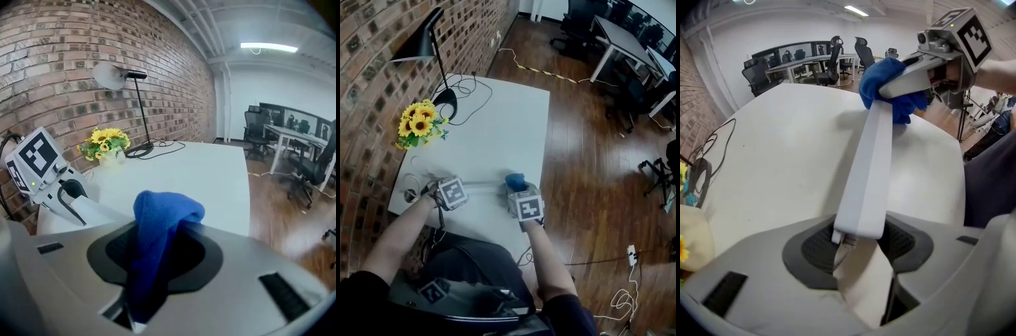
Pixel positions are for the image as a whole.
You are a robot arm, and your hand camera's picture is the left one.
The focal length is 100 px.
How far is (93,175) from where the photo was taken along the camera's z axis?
351mm

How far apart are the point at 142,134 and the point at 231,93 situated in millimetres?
3373

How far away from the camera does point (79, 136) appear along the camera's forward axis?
1.112ft

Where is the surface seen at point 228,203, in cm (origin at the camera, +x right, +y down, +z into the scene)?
(13.1, 7.4, 19.2)

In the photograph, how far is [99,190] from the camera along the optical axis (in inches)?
10.44

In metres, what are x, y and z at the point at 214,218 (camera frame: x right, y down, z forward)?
(0.087, 0.093, 0.167)

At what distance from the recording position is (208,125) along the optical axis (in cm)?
216.8

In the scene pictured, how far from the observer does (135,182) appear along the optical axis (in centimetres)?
29.2

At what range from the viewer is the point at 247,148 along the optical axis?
7.777 ft

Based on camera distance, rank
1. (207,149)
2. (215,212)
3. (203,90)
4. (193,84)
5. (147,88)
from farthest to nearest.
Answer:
(203,90) → (193,84) → (147,88) → (207,149) → (215,212)

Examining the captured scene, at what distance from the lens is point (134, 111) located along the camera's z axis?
0.57 m

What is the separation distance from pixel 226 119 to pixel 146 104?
3.12 meters

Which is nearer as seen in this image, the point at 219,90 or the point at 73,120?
the point at 73,120

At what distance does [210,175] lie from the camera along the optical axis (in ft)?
0.96

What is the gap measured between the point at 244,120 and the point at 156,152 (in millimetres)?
3428

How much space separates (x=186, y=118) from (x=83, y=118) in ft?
3.65

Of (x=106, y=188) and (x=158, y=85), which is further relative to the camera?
(x=158, y=85)
